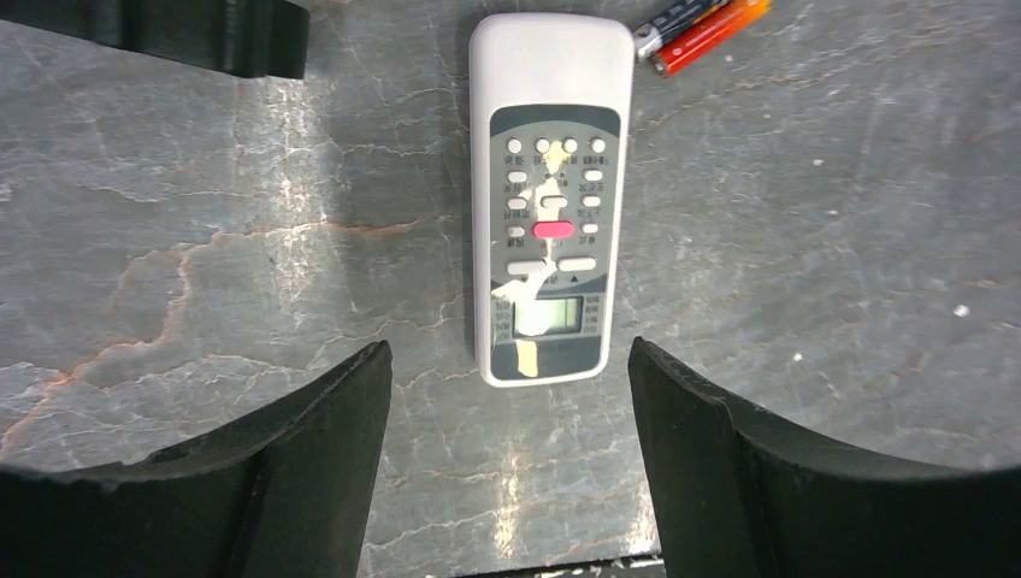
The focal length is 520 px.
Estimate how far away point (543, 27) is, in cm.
15.9
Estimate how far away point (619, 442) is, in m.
0.252
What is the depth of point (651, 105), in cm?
19.2
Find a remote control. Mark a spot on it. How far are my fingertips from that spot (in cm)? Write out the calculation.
Where the fingertips would meet: at (510, 357), depth ~ 14.9 cm
Remote control: at (550, 66), depth ~ 16.4 cm
Ahead = object depth - fingertip depth = 16.4 - 14.9 = 1.5 cm
Right of the fingertips ~ 1.2 cm
Down from the fingertips ~ -9.0 cm
Straight-line distance = sqrt(ahead**2 + right**2 + down**2) = sqrt(1.5**2 + 1.2**2 + (-9.0)**2) = 9.2 cm
